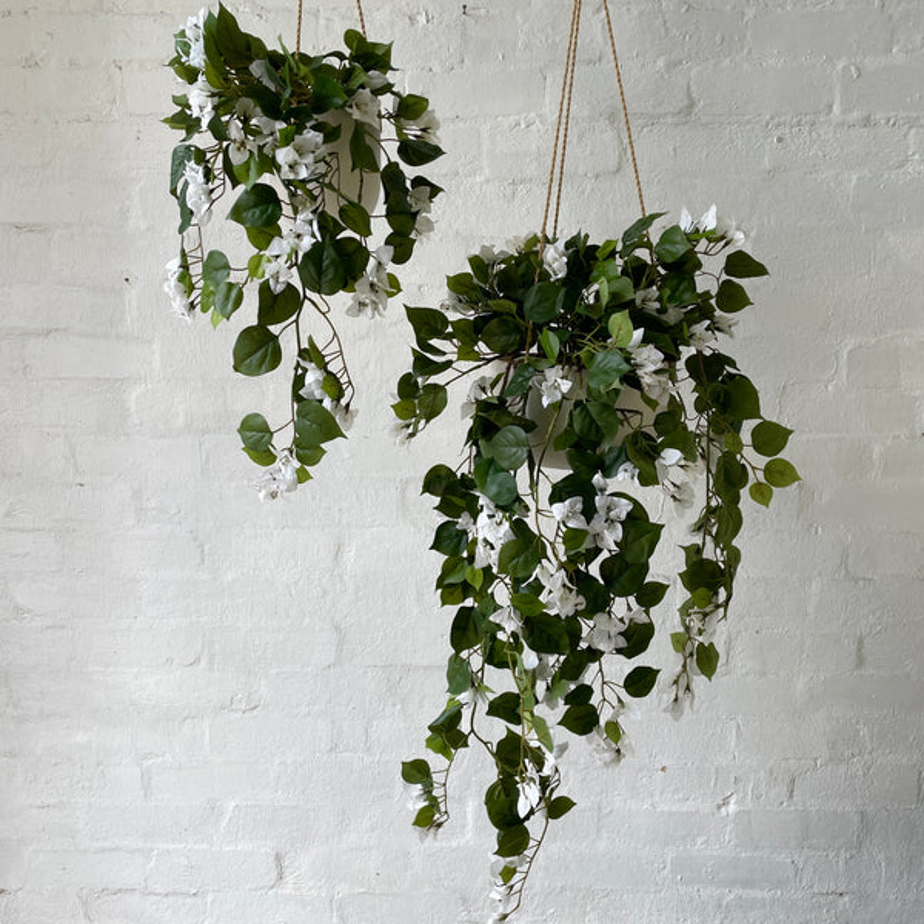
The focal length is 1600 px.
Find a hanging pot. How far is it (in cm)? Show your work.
Pixel: (562, 413)
Endpoints: (530, 433), (644, 402)
Size in the image = √((644 − 530)² + (433 − 402)²) = 118 px
Physical size ≈ 13.4 cm
Depth = focal length × physical size / size in the image = 1600 × 13.4 / 118 = 181.7 cm
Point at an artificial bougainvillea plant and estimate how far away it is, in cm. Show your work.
Pixel: (579, 516)
Endpoints: (493, 917), (641, 220)
Size in the image = √((641 − 493)² + (917 − 220)²) = 713 px
Physical size ≈ 80.4 cm
Depth = focal length × physical size / size in the image = 1600 × 80.4 / 713 = 180.4 cm
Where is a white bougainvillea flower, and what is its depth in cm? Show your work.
Pixel: (373, 287)
Endpoints: (358, 316), (387, 245)
Size in the image = √((387 − 358)² + (316 − 245)²) = 77 px
Physical size ≈ 8.4 cm
Depth = focal length × physical size / size in the image = 1600 × 8.4 / 77 = 174.5 cm
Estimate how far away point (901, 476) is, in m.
2.271
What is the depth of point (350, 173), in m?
1.814
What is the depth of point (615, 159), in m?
2.239
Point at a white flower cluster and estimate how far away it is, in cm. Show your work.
Pixel: (290, 250)
Endpoints: (270, 287), (311, 213)
Size in the image = √((311 − 270)² + (287 − 213)²) = 85 px
Physical size ≈ 9.0 cm
Depth = focal length × physical size / size in the image = 1600 × 9.0 / 85 = 169.4 cm
